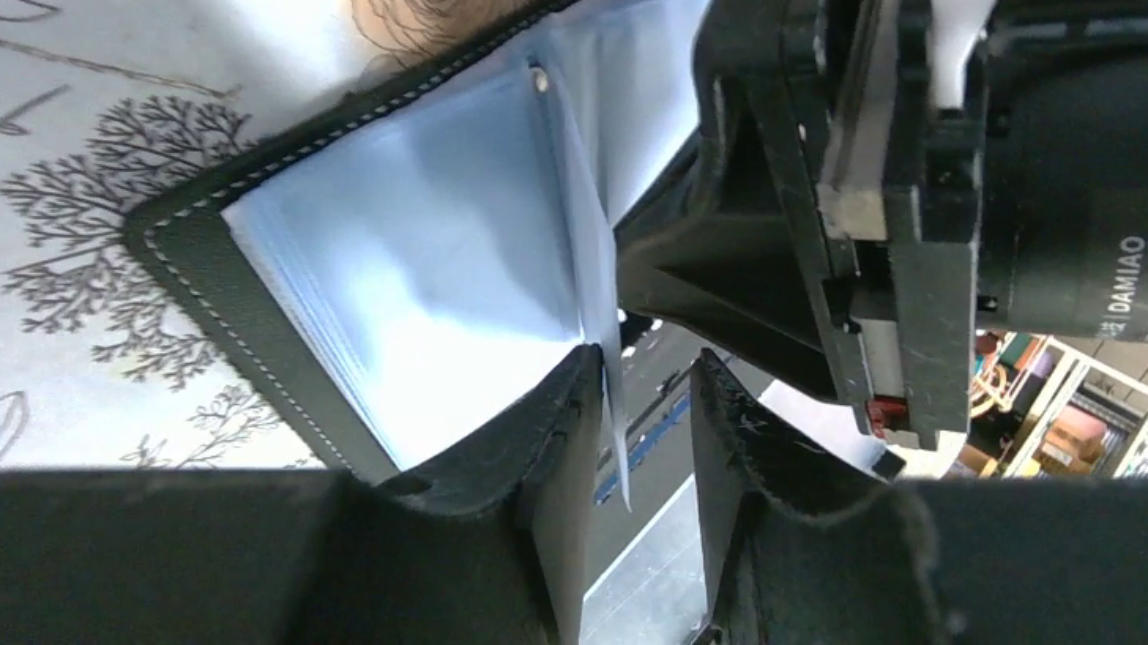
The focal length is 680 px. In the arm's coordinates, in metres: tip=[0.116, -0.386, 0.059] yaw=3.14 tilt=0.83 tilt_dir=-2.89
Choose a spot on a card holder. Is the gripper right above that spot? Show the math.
Card holder: pixel (385, 257)
Spot straight below the gripper: (518, 272)
Gap right in the picture ≈ -0.032 m
Gap up in the picture ≈ 0.023 m
Picture right, in the arm's axes = (cos(yaw), sin(yaw)) = (cos(3.14), sin(3.14)) = (-1.000, 0.002)
Picture up, in the arm's axes = (-sin(yaw), cos(yaw)) = (-0.002, -1.000)
Move = gap right × picture right + gap up × picture up = -0.032 × (-1.000, 0.002) + 0.023 × (-0.002, -1.000) = (0.032, -0.023) m
Target = tip + move = (0.116, -0.386) + (0.032, -0.023) = (0.148, -0.409) m
Distance to move = √(0.032² + (-0.023)²) = 0.039 m
Lined up (within 0.02 m)? 0.039 ≥ 0.02, so no
